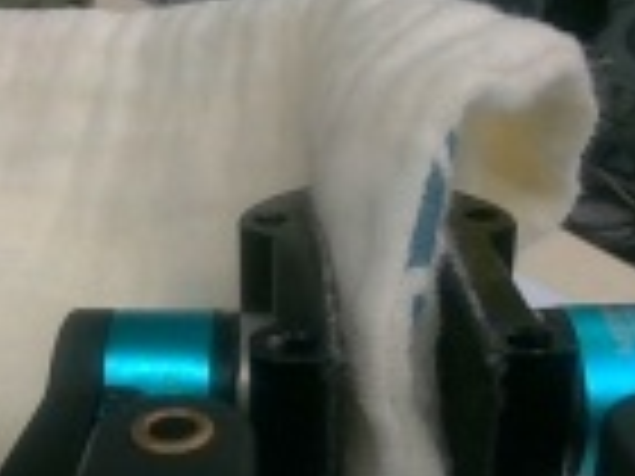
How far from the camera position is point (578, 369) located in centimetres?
7.8

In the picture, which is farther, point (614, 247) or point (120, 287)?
point (614, 247)

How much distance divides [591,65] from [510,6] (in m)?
0.184

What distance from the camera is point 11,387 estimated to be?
13.3 centimetres

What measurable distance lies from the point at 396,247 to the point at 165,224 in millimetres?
53

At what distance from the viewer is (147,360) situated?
81 mm

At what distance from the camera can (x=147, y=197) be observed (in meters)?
0.137

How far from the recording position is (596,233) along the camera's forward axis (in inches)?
66.09

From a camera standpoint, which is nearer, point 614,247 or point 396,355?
point 396,355

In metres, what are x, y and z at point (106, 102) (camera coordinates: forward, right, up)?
(0.138, -0.030, 0.019)

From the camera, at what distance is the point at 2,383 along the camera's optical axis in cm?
13.3

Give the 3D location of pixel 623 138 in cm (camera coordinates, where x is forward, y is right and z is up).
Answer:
(177.4, 53.9, 17.7)

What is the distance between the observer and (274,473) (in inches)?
3.04

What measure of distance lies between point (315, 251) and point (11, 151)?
65 mm

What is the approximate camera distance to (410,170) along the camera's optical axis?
0.095m

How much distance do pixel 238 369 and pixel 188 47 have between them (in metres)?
0.067

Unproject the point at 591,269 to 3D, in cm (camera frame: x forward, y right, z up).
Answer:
(45.9, 12.5, -1.4)

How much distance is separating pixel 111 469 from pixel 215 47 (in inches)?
3.26

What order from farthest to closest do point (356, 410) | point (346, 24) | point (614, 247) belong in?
point (614, 247)
point (346, 24)
point (356, 410)

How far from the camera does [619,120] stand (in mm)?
1762

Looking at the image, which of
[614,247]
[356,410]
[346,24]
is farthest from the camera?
[614,247]
